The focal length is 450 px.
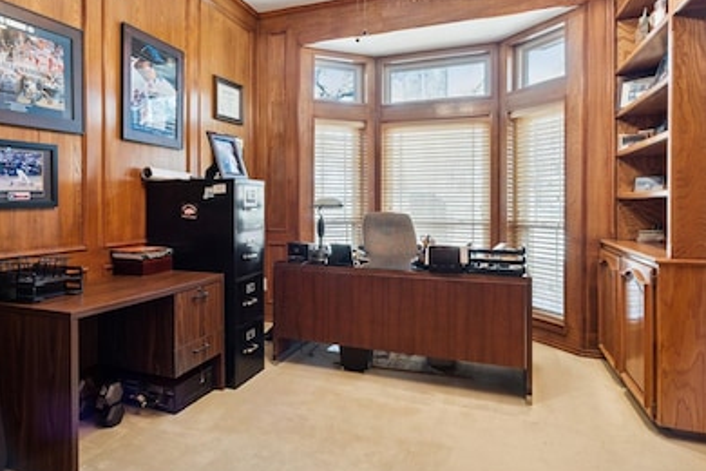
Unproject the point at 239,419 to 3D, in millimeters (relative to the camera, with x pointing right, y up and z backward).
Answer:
(-661, -1044, -2593)

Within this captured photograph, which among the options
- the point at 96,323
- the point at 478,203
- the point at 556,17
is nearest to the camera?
the point at 96,323

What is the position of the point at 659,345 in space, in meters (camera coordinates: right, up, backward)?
(1.56, -0.55, -2.51)

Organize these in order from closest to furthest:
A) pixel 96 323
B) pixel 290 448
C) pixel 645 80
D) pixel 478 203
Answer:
1. pixel 290 448
2. pixel 96 323
3. pixel 645 80
4. pixel 478 203

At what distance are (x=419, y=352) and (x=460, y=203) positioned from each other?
2.15 metres

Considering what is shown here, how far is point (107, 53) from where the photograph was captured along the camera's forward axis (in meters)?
2.75

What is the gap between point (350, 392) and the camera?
9.95 feet

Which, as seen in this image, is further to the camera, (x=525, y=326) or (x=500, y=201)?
(x=500, y=201)

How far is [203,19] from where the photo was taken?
3.72 m

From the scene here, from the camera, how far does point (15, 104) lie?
217 cm

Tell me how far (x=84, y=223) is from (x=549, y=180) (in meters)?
3.79

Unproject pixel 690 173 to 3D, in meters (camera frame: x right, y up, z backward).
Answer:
(1.67, 0.32, -2.41)

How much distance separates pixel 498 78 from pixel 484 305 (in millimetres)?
2644

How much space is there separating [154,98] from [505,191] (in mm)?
3358

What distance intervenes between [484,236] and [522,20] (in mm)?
2046

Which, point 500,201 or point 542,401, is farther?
point 500,201

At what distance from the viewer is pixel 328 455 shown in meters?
2.26

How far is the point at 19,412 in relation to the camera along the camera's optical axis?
199 cm

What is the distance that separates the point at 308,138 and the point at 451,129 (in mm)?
1517

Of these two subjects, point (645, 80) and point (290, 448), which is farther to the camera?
point (645, 80)

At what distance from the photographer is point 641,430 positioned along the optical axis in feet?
8.71

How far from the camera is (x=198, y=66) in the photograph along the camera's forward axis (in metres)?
3.66

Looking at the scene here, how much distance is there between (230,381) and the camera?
3.01m
